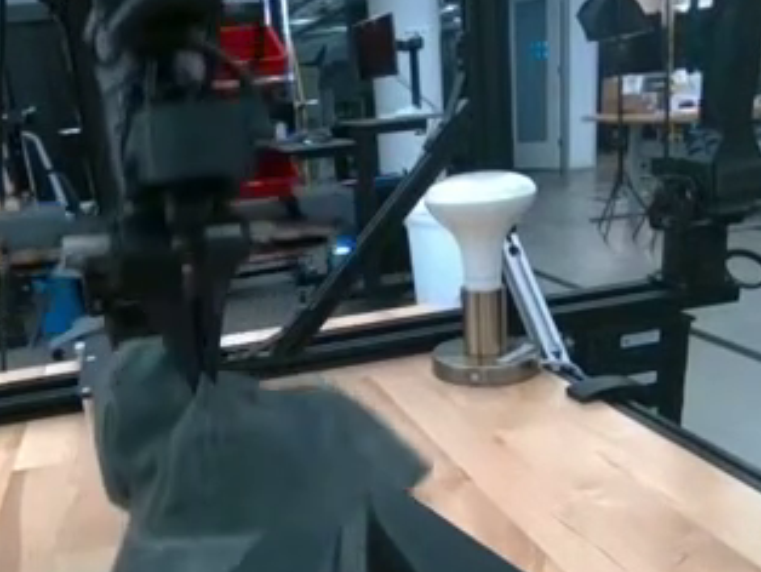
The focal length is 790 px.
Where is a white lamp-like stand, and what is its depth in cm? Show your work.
Pixel: (481, 199)
Opposite edges: (481, 173), (481, 386)
Size in pixels = 386 - 173 = 213 px
Real size: about 18.4 cm
Depth = focal length * real size / size in pixels = 790 * 18.4 / 213 = 68.2 cm
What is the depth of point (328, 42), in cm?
408.4
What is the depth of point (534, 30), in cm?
426.2
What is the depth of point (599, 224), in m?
4.07
